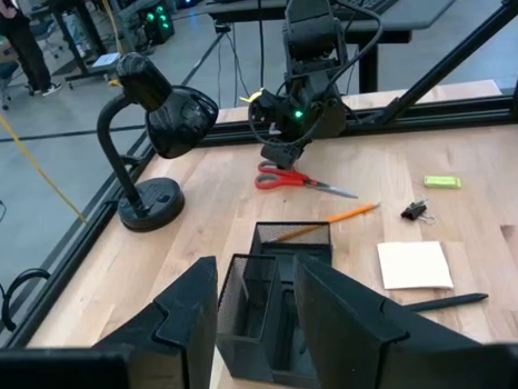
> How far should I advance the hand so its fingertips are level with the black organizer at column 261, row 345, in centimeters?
18.6
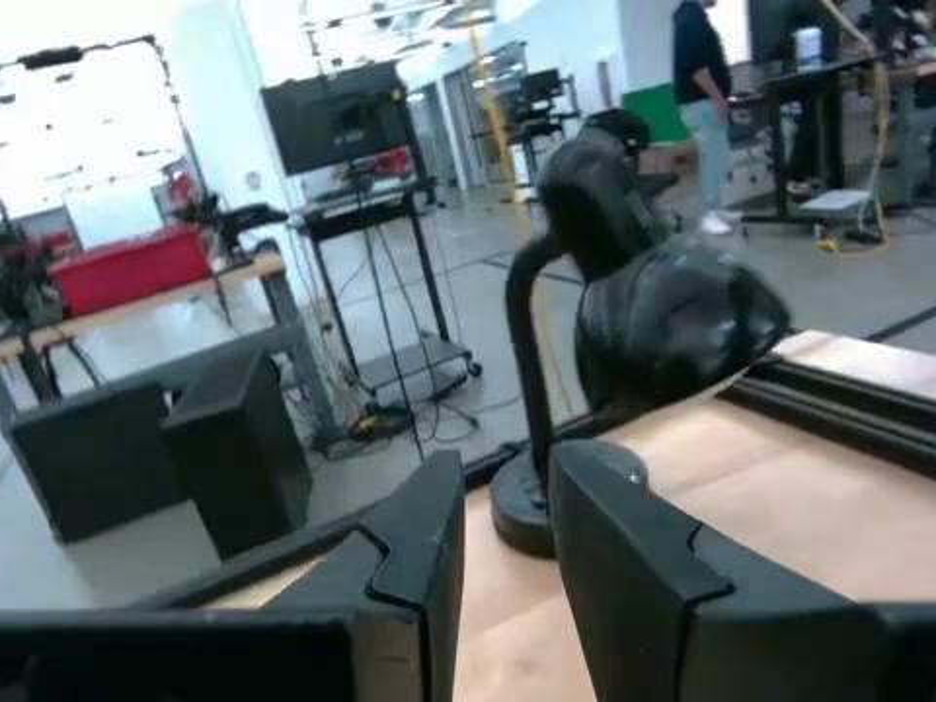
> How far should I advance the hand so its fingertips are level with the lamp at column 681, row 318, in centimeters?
23.8
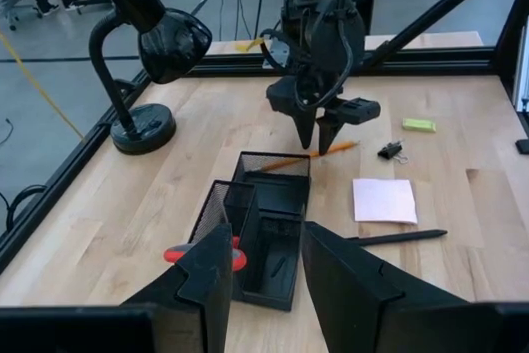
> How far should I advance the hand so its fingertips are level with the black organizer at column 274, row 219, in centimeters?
27.7
